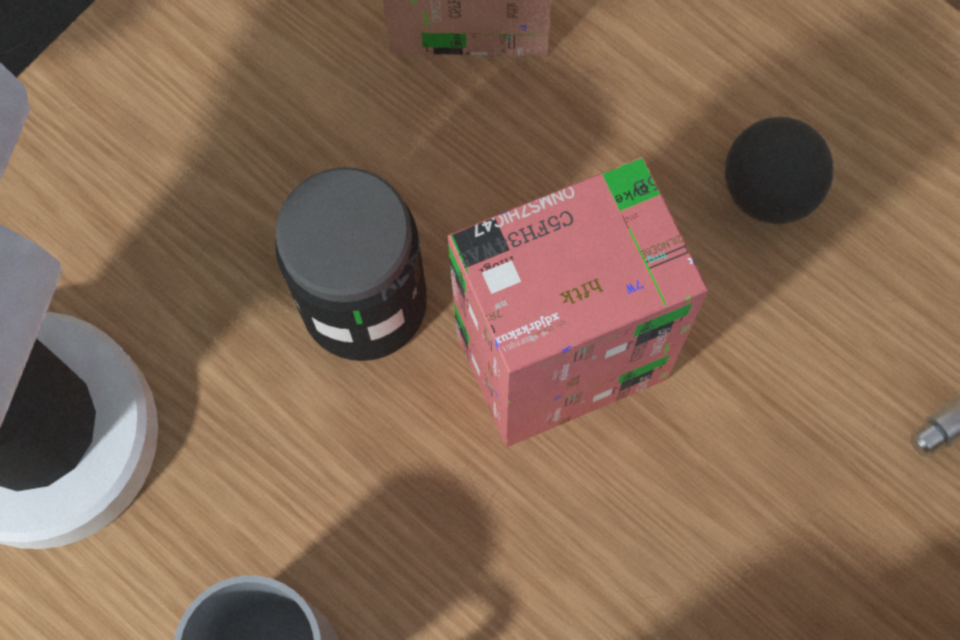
Q1. Looking at this photo, what's the depth of the jar at (352, 263)? In cm, please. Tell me briefly.
A1. 70.3 centimetres from the camera.

Q2. Looking at this photo, what's the depth of the plug at (938, 429)? In cm, please. Tell me briefly.
A2. 78.4 centimetres from the camera.

Q3. Looking at this photo, what's the depth of the box at (573, 299)? In cm, please. Tell me briefly.
A3. 65.0 centimetres from the camera.

